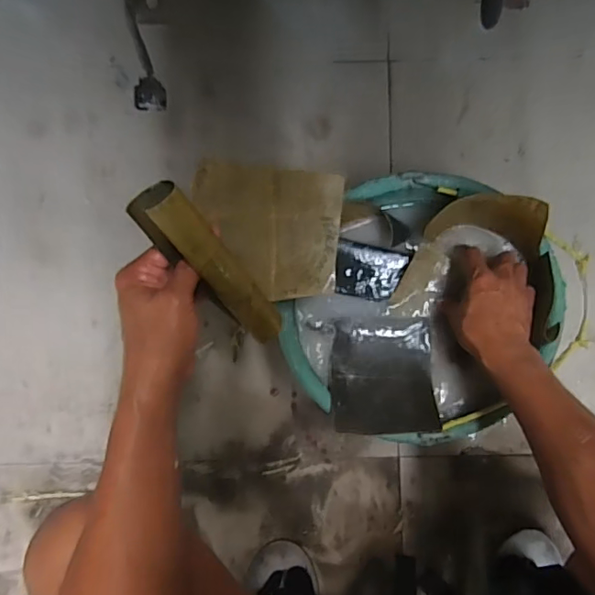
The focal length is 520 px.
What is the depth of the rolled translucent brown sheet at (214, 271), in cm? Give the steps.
Endpoints: (146, 188), (273, 341)
Physical size ≈ 15.0 cm
Size in pixels = √((273 − 146)² + (341 − 188)²) = 199 px
Depth = focal length × physical size / size in pixels = 520 × 15.0 / 199 = 39.2 cm
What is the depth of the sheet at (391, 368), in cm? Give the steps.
Endpoints: (385, 316), (385, 434)
Physical size ≈ 12.9 cm
Size in pixels = 434 − 316 = 118 px
Depth = focal length × physical size / size in pixels = 520 × 12.9 / 118 = 56.8 cm
